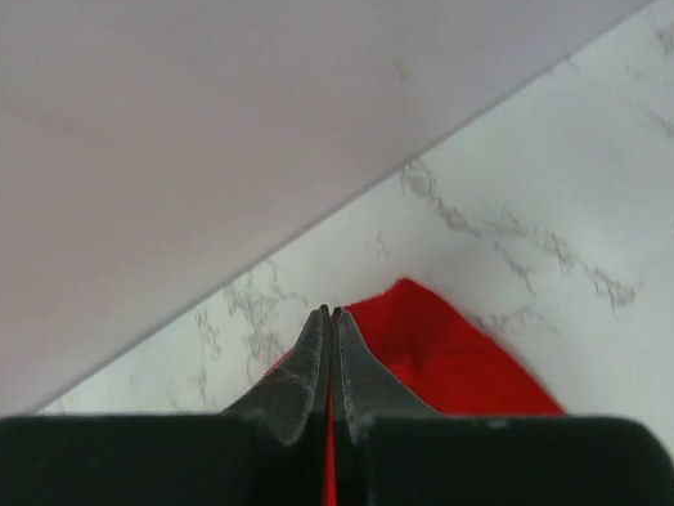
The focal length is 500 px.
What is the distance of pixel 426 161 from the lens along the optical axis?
318mm

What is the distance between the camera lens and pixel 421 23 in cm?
21.8

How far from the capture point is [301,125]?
0.254m

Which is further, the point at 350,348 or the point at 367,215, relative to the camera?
the point at 367,215

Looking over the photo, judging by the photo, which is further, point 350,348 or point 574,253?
point 574,253

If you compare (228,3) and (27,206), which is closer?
(228,3)

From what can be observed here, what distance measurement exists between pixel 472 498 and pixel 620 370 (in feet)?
0.837

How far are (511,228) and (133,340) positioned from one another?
0.334 metres

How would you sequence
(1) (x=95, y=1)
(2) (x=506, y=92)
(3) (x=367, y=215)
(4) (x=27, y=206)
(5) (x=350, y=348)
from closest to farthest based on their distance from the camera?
(5) (x=350, y=348) < (1) (x=95, y=1) < (4) (x=27, y=206) < (2) (x=506, y=92) < (3) (x=367, y=215)

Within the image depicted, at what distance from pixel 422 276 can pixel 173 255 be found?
16.2cm

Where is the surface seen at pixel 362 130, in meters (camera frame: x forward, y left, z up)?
(0.276, -0.014, 0.067)

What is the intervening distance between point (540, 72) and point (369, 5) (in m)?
0.133

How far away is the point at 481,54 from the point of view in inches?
9.93

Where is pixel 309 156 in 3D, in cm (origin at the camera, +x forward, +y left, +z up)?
(28.0, 1.5, 5.4)

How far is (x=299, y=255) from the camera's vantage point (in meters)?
0.363

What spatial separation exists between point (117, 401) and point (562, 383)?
37.5 centimetres

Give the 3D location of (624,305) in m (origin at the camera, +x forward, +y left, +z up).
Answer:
(0.248, -0.143, -0.026)

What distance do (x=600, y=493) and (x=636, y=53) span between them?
0.968ft

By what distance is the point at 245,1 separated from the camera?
0.585ft

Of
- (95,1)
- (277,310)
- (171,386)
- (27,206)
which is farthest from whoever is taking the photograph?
(171,386)

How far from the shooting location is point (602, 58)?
269 millimetres

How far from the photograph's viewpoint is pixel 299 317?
1.165ft

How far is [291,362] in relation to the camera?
10.3cm
